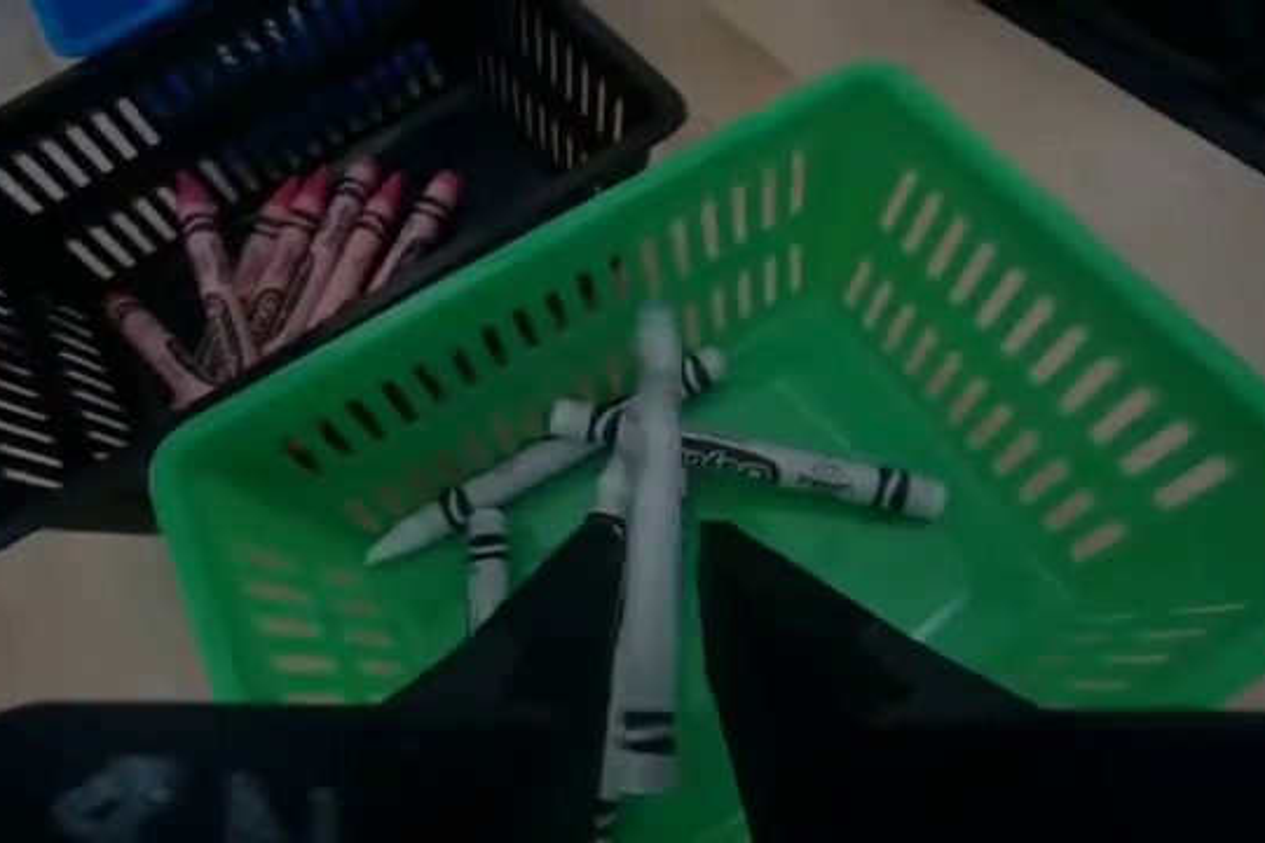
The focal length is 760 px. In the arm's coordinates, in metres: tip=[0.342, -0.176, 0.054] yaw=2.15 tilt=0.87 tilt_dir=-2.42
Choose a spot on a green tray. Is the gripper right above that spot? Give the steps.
Green tray: at (1057, 446)
Going straight down, the gripper lands at: (686, 646)
Offset right in the picture ~ 0.072 m
Offset up in the picture ~ 0.029 m
Picture right, in the arm's axes = (cos(yaw), sin(yaw)) = (cos(2.15), sin(2.15)) = (-0.547, 0.837)
Picture up, in the arm's axes = (-sin(yaw), cos(yaw)) = (-0.837, -0.547)
Move = offset right * picture right + offset up * picture up = 0.072 * (-0.547, 0.837) + 0.029 * (-0.837, -0.547) = (-0.064, 0.044) m
New position = tip + move = (0.342, -0.176) + (-0.064, 0.044) = (0.278, -0.132) m
Distance to move = sqrt((-0.064)**2 + 0.044**2) = 0.078 m
Lined up (within 0.02 m)? 0.078 >= 0.02, so no
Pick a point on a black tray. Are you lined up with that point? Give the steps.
Black tray: at (50, 329)
Going straight down, the gripper lands at: (686, 646)
Offset right in the picture ~ -0.151 m
Offset up in the picture ~ 0.077 m
Picture right, in the arm's axes = (cos(yaw), sin(yaw)) = (cos(2.15), sin(2.15)) = (-0.547, 0.837)
Picture up, in the arm's axes = (-sin(yaw), cos(yaw)) = (-0.837, -0.547)
Move = offset right * picture right + offset up * picture up = -0.151 * (-0.547, 0.837) + 0.077 * (-0.837, -0.547) = (0.018, -0.169) m
New position = tip + move = (0.342, -0.176) + (0.018, -0.169) = (0.360, -0.345) m
Distance to move = sqrt(0.018**2 + (-0.169)**2) = 0.170 m
Lined up (within 0.02 m)? 0.170 >= 0.02, so no
